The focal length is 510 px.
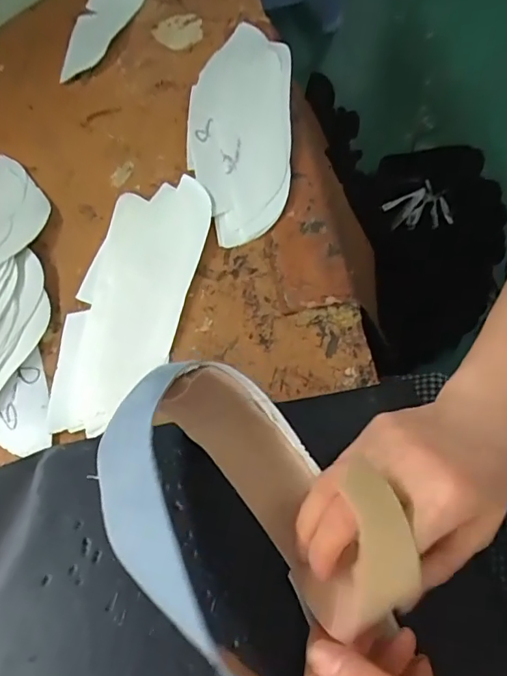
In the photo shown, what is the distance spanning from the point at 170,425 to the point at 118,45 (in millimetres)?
414

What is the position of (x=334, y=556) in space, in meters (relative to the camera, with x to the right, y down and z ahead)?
(0.042, 0.114, 0.254)

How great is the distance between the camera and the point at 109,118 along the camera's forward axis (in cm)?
51.2

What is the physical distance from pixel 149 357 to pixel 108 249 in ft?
0.34

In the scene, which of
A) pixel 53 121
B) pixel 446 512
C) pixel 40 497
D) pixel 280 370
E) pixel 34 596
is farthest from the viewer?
pixel 53 121

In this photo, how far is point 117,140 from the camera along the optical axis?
0.49 meters

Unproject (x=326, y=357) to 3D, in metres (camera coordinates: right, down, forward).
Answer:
(0.053, 0.016, 0.380)

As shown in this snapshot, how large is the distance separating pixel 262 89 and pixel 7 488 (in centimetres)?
40.2

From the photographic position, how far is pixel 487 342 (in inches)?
12.95

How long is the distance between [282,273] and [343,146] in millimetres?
939

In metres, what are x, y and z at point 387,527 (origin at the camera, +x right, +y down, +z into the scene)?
(0.062, 0.088, 0.228)

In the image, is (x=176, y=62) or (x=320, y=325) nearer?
(x=320, y=325)

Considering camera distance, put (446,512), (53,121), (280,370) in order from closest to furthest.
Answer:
(446,512) < (280,370) < (53,121)

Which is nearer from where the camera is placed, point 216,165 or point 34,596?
point 34,596

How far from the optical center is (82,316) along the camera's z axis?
0.40 metres

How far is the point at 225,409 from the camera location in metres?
0.31

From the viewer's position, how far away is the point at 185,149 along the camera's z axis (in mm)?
475

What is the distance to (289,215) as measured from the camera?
44.0 cm

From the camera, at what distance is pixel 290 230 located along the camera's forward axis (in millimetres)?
433

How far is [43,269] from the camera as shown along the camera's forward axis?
0.41 metres

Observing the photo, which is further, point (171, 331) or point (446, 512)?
point (171, 331)

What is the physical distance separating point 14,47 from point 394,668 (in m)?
0.65

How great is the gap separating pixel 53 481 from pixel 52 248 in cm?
20.3
